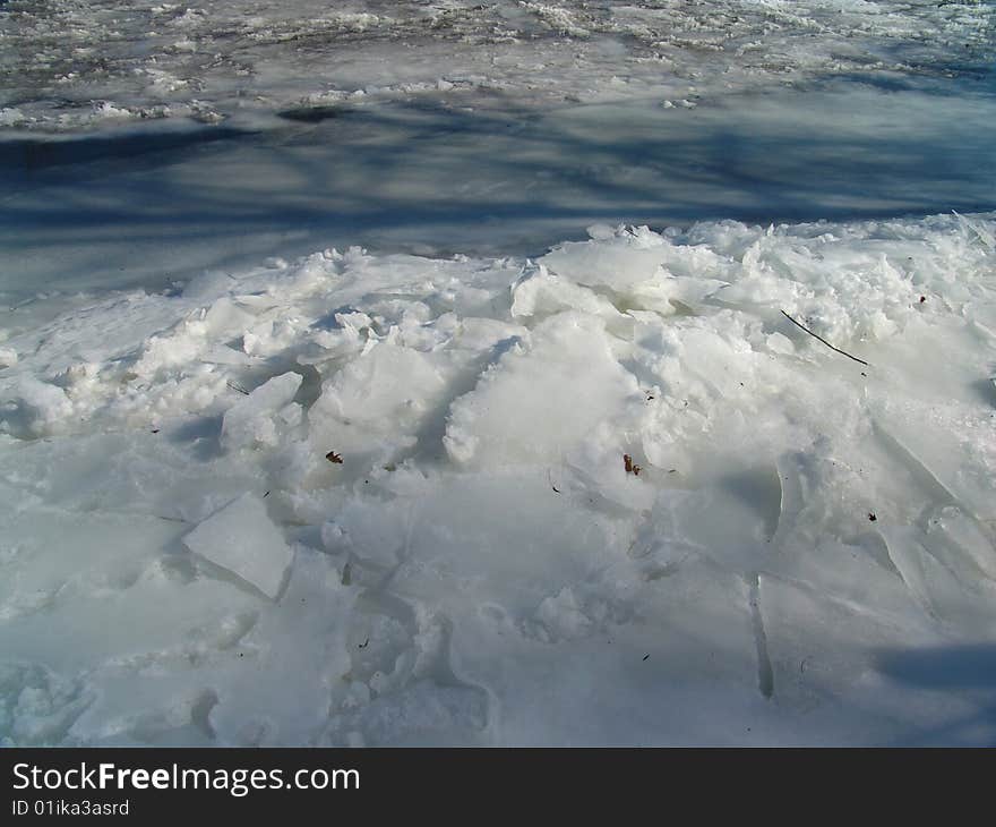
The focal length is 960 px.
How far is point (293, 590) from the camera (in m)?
2.89
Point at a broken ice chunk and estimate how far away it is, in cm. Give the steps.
Pixel: (243, 544)
Opposite edges: (207, 518), (284, 573)
Span in pixels = √((284 − 207)² + (573 − 518)²) = 95 px
Real span ≈ 29.2 cm
Distance from the camera = focal length × real span / span in pixels = 960 × 29.2 / 95 = 295.1 cm
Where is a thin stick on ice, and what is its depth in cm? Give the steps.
Pixel: (823, 340)
Opposite edges: (782, 314), (869, 366)
Span in pixels = √((869 − 782)² + (366 − 314)²) = 101 px
Real span ≈ 38.3 cm
Distance from the camera = focal length × real span / span in pixels = 960 × 38.3 / 101 = 364.0 cm
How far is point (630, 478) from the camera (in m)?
3.14
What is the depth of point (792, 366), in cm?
355.7
